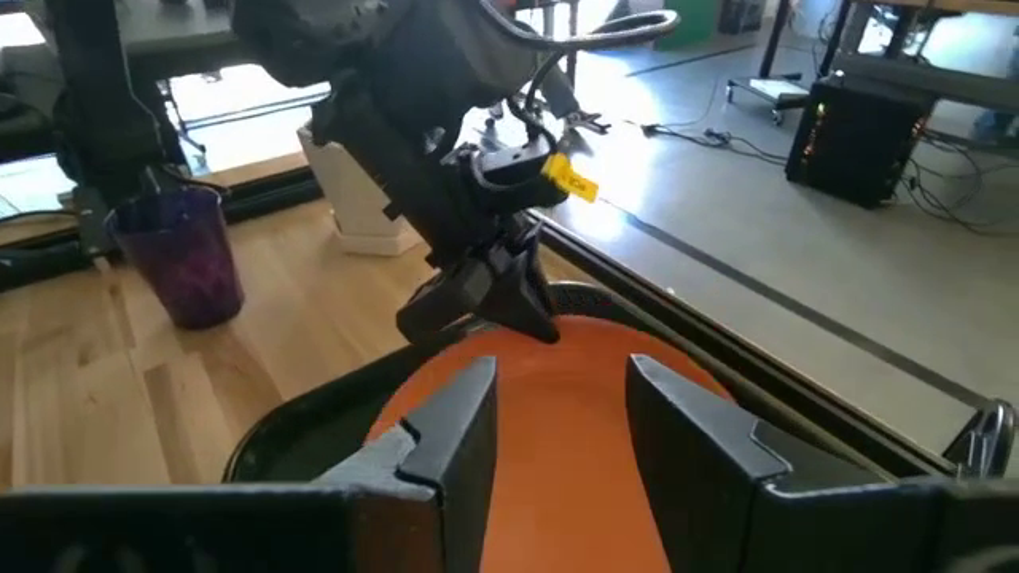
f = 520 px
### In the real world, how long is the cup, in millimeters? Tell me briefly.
The estimated length of the cup is 130 mm.

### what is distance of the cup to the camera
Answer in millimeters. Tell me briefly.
The cup appears at a camera distance of 454 mm.

